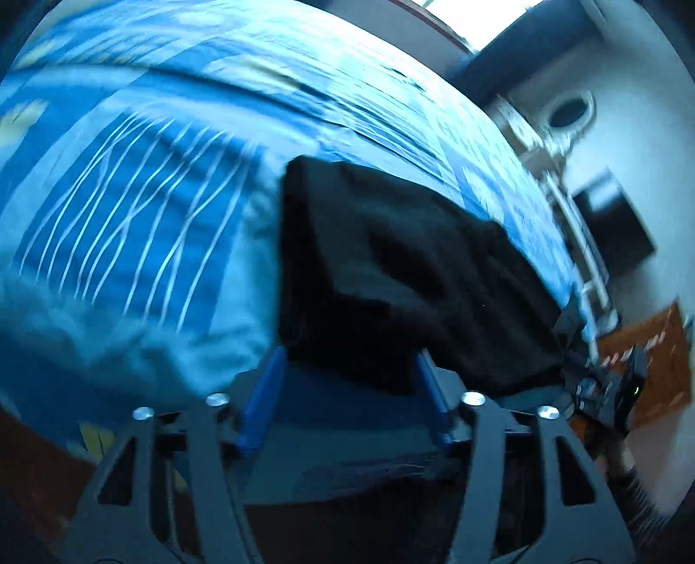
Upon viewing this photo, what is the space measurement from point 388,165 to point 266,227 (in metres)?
0.179

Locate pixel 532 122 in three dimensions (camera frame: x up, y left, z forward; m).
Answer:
(1.801, -2.118, 2.105)

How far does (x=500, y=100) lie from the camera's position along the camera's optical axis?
222.4cm

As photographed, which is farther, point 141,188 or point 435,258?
point 435,258

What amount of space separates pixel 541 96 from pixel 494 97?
71.5 cm

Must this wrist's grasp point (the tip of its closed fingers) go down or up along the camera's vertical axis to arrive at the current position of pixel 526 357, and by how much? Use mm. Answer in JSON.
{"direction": "down", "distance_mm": 52}

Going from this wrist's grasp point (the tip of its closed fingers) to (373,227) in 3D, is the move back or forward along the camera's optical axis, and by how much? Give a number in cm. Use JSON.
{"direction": "forward", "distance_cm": 3.6}

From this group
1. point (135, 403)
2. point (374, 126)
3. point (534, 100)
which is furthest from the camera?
point (534, 100)

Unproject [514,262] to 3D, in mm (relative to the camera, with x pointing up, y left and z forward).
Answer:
(25, -239, 329)

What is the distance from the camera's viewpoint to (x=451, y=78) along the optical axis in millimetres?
2192

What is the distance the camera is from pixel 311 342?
0.432ft

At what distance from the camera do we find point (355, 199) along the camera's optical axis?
0.177 meters

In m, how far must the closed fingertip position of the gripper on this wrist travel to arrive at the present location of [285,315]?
0.039

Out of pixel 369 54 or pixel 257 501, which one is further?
pixel 369 54

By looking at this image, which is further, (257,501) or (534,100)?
(534,100)

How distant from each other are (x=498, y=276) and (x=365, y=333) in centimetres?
21.6

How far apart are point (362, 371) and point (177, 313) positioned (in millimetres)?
105

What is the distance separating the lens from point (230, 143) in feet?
0.570

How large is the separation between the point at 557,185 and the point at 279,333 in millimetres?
2681

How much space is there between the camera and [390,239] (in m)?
0.168

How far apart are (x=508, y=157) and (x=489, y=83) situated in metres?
2.330

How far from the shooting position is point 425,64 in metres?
2.194

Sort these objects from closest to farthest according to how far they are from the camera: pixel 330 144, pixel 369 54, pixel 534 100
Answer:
pixel 330 144, pixel 369 54, pixel 534 100

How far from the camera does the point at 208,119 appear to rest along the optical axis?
0.579 feet

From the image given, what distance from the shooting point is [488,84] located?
2163mm

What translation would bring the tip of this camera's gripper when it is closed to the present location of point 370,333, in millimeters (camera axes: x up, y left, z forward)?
(8, -12, 1)

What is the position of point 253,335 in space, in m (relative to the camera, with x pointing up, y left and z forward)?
(-0.029, 0.049, 0.131)
